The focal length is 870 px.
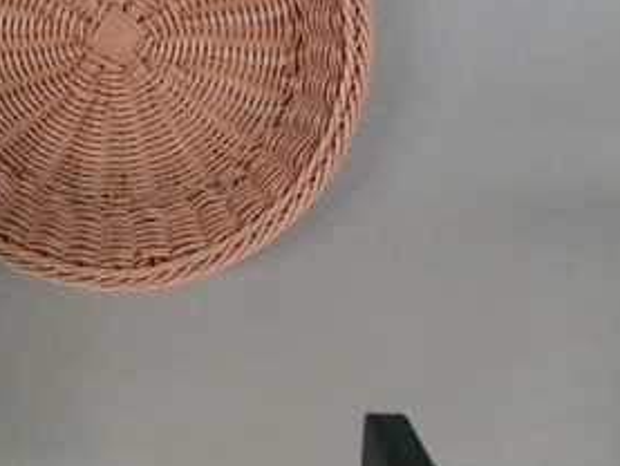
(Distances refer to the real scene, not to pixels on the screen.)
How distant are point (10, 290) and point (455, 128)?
0.309 metres

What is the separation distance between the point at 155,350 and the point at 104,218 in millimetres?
106

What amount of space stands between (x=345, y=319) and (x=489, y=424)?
128mm

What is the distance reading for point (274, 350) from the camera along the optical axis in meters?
0.600

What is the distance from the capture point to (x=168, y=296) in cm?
57.9

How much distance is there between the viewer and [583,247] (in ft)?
1.959

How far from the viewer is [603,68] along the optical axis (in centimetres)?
55.7

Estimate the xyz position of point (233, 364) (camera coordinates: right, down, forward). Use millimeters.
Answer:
(-53, 88, 601)

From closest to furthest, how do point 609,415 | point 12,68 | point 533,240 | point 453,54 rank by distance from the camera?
1. point 12,68
2. point 453,54
3. point 533,240
4. point 609,415

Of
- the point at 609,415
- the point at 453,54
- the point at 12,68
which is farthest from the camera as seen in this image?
the point at 609,415

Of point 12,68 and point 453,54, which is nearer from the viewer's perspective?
point 12,68

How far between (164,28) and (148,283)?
154 millimetres

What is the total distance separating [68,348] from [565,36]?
0.378 meters

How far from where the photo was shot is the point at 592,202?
58.7 centimetres

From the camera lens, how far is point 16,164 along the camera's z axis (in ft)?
1.730

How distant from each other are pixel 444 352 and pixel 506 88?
0.182 meters

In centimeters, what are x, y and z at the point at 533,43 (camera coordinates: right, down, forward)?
(13.5, -11.7, 54.7)

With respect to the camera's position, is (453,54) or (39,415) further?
(39,415)

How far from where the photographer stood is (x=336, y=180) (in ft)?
1.849

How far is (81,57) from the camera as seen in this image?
0.508 meters

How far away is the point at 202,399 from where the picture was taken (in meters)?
0.608

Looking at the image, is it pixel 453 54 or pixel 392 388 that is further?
pixel 392 388

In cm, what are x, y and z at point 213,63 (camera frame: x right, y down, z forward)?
(-5.9, -10.3, 51.8)
